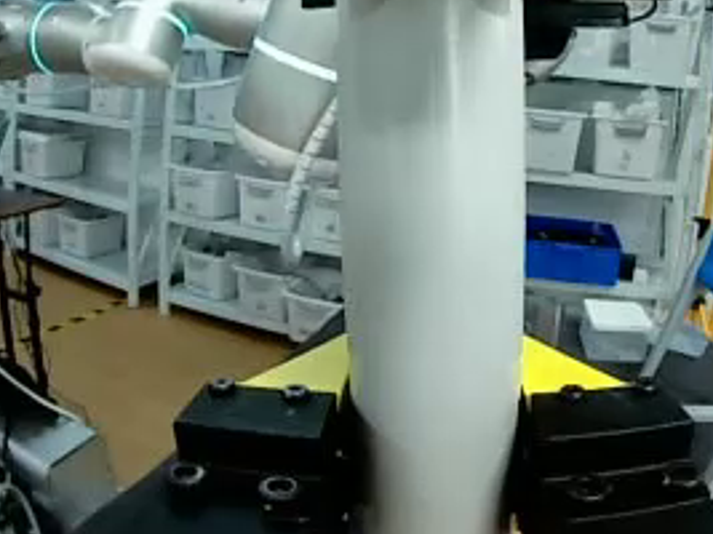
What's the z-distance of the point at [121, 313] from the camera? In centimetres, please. roughly 273.9 centimetres
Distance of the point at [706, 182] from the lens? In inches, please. roughly 75.8 inches
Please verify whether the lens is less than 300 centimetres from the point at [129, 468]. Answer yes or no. yes
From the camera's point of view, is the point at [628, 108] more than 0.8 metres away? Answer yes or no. yes
